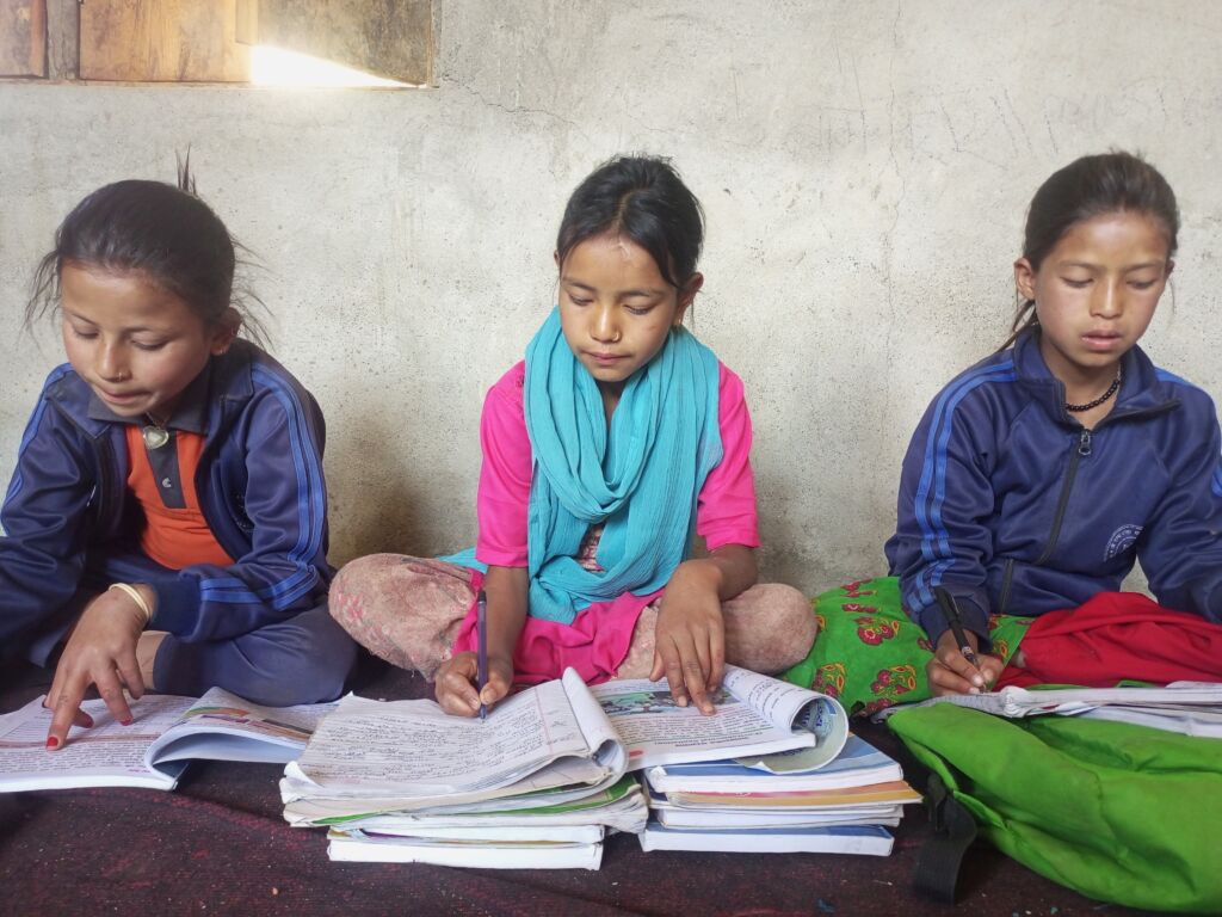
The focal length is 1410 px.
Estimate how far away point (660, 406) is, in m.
1.185
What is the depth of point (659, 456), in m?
1.183
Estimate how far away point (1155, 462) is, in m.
1.179
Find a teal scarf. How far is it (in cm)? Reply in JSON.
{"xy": [612, 471], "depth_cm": 119.9}
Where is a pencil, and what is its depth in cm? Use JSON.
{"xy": [481, 650], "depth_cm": 101.1}
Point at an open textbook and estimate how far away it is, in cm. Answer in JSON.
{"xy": [539, 745], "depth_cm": 89.0}
